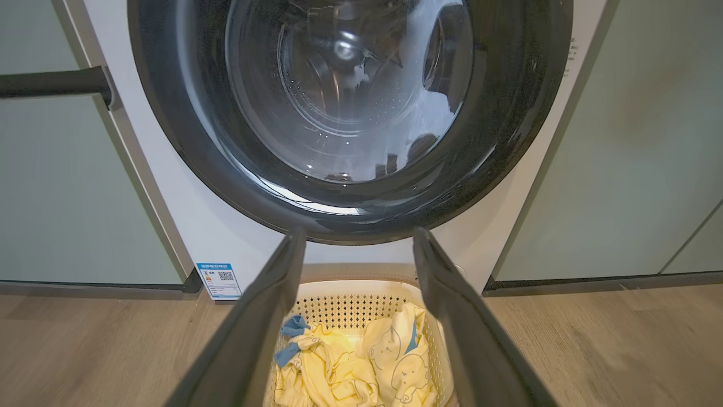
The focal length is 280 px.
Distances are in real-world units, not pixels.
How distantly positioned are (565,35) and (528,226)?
32.3 centimetres

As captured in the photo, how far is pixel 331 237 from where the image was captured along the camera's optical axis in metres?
0.43

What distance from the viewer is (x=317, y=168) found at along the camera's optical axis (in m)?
0.41

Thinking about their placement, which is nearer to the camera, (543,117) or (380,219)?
(543,117)

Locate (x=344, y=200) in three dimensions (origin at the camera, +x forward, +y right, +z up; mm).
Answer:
(413, -25, -4)

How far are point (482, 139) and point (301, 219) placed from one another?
273 mm

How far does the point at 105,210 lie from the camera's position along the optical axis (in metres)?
0.44

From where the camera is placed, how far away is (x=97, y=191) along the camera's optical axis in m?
0.42

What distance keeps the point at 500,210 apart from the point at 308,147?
1.082ft

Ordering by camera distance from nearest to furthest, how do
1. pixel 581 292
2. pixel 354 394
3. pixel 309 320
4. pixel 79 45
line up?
pixel 79 45 < pixel 354 394 < pixel 309 320 < pixel 581 292

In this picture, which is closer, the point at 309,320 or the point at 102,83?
the point at 102,83

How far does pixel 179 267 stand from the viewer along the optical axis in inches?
21.11

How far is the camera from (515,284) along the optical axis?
618mm

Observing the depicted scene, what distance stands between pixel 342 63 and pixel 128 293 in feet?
2.37

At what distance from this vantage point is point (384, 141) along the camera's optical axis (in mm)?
394

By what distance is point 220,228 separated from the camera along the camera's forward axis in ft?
1.54

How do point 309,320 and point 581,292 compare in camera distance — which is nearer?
point 309,320

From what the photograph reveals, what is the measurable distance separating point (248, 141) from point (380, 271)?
339mm

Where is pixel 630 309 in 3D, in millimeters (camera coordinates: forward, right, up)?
(632, 644, -263)

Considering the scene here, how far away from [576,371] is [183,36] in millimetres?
821

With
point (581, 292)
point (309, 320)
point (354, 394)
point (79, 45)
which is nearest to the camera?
point (79, 45)

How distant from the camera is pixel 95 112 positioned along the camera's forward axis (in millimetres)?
352

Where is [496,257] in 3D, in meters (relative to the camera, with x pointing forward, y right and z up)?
(0.540, 0.264, -0.114)
